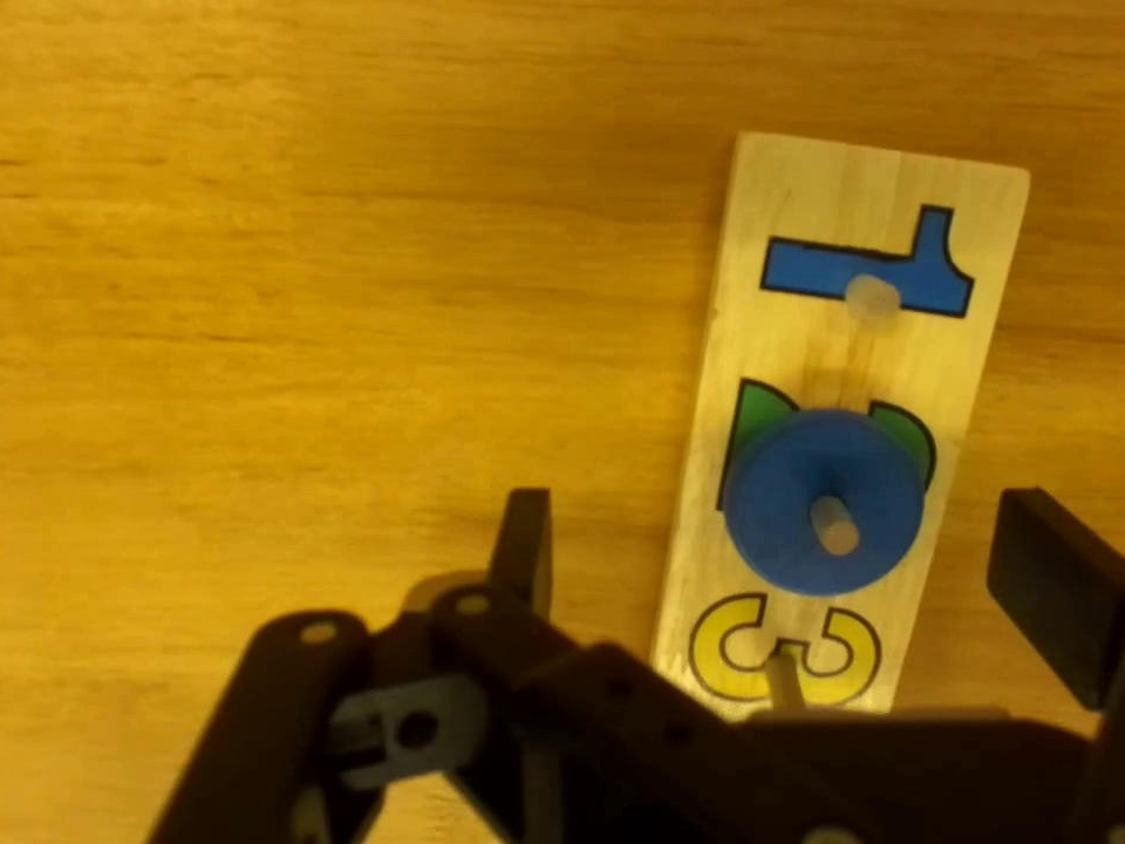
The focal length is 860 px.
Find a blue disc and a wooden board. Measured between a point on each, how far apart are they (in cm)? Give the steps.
Blue disc: pixel (824, 455), depth: about 17.0 cm
Wooden board: pixel (818, 191), depth: about 16.4 cm
Offset in the image plane: about 5.1 cm
Depth offset = 17.0 - 16.4 = 0.6 cm
Straight-line distance = sqrt(offset in the image plane^2 + depth offset^2) = sqrt(5.1^2 + 0.6^2) = 5.1 cm
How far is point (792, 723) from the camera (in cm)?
9.4
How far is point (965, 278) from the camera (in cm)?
16.9
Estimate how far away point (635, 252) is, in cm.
17.3
